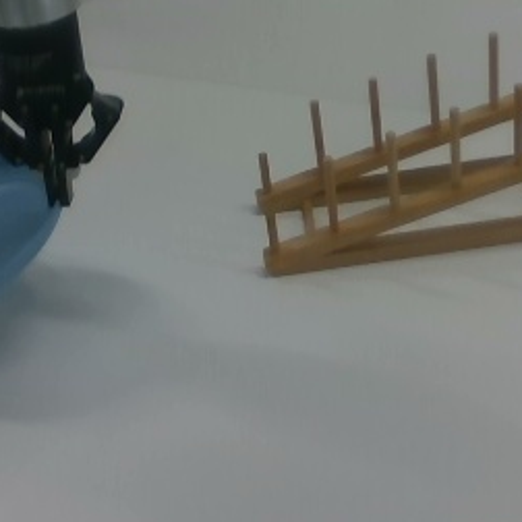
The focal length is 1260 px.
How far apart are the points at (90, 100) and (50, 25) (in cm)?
7.4
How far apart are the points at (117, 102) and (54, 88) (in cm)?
5.4
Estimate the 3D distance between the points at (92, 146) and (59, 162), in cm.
3.3
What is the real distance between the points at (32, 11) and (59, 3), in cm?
2.2
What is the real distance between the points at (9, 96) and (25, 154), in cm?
5.7
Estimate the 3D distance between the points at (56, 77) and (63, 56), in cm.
1.7
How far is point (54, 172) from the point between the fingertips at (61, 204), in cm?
2.9
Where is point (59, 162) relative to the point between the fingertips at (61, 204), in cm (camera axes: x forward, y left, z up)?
-3.4, -0.3, 3.6
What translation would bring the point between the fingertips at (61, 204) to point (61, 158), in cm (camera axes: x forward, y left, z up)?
-3.6, -0.5, 4.0
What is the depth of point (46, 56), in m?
0.982
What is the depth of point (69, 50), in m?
0.994
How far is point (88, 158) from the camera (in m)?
1.047
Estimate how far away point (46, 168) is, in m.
1.055
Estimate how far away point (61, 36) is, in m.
0.983
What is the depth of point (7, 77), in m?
0.993
